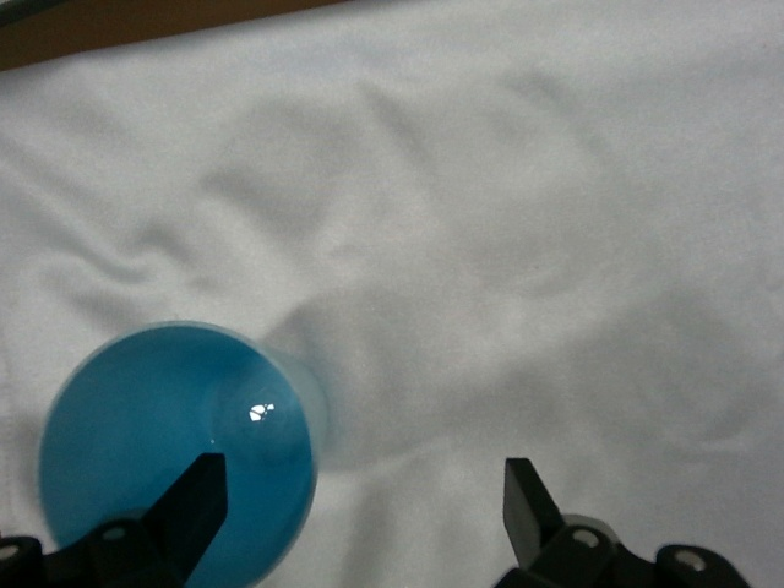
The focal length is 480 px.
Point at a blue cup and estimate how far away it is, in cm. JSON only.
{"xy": [173, 392], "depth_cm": 18.1}
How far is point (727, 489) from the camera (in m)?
0.202
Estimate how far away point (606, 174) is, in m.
0.216
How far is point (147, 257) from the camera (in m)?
0.214
